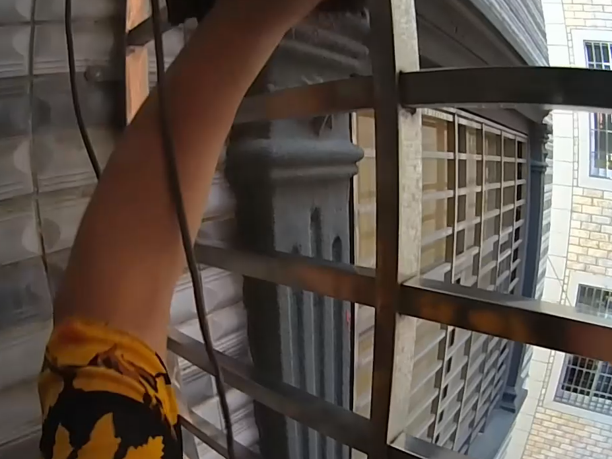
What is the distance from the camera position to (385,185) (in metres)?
0.21

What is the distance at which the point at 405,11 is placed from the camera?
0.665ft

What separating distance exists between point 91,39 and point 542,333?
495 mm

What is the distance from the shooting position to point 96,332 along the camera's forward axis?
0.19 m

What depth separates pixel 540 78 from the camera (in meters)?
0.15

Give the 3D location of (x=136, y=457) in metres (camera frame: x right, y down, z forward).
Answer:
(-0.080, 0.104, 0.156)

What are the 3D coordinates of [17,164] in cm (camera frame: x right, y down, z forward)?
(-29.2, -7.5, 33.5)

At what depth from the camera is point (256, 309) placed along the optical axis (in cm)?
58.5

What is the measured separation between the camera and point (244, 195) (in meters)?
0.55

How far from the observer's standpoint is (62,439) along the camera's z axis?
0.15 meters

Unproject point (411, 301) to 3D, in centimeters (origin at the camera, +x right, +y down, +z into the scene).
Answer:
(5.9, 3.9, 21.9)

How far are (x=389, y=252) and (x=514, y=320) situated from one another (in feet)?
0.25

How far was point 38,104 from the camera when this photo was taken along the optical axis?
34.9cm

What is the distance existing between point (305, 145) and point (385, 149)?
33.3 centimetres

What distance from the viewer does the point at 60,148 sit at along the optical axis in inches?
14.54
